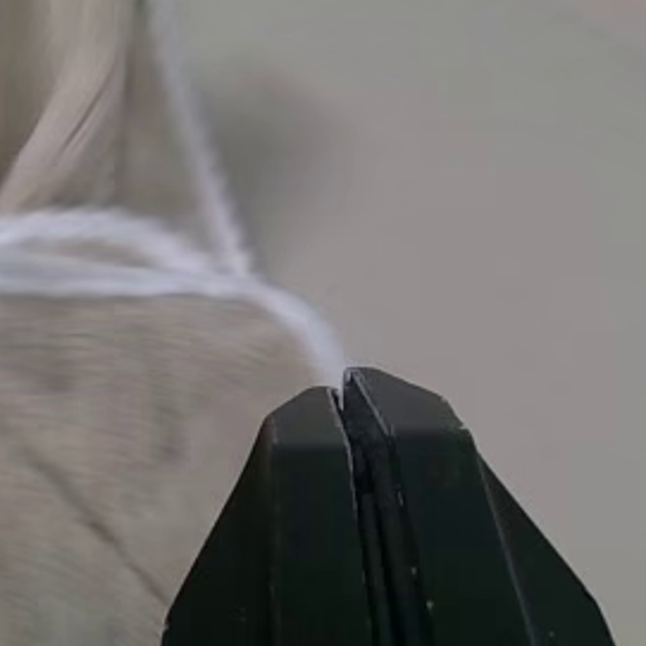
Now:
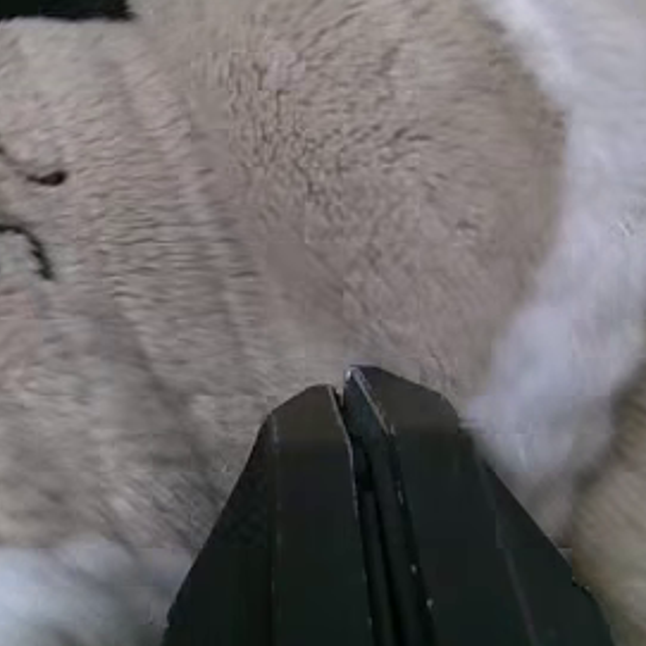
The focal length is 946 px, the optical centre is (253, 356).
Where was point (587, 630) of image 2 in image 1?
on the gripper
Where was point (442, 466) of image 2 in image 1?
on the gripper
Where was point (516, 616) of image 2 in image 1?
on the gripper
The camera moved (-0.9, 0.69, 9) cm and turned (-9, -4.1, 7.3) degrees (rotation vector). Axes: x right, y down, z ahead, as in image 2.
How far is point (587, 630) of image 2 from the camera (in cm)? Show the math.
In image 1: it moves with the camera, so can't triangulate
Depth ≈ 6.3 cm
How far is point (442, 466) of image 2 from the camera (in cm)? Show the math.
In image 1: it moves with the camera, so can't triangulate
Depth ≈ 7.2 cm
